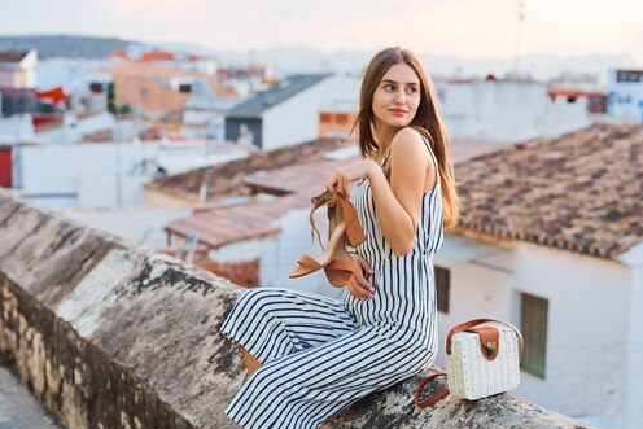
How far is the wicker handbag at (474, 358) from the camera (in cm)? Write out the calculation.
Edges: (418, 384), (519, 383)
Actual span ≈ 23.7 cm
Span in pixels = √((519 - 418)² + (384 - 383)²) = 101 px
Focal length ≈ 970 px
Depth = focal length · actual span / span in pixels = 970 · 23.7 / 101 = 227.6 cm
